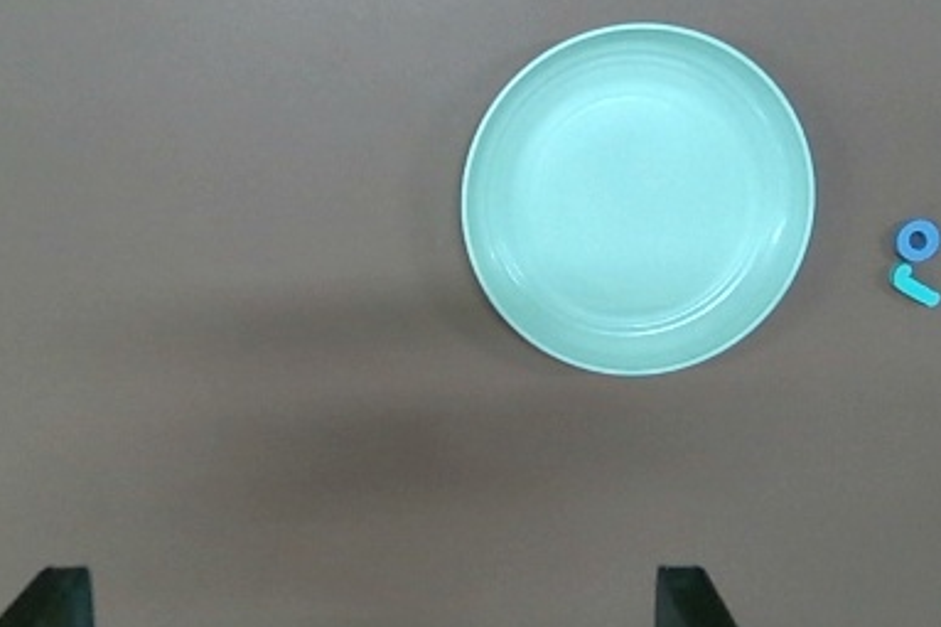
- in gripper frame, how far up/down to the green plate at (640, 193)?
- up by 1.9 in
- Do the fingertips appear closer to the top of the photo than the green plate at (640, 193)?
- no
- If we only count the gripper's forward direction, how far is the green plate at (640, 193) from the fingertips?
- about 15.4 in
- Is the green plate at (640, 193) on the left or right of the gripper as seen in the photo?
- right
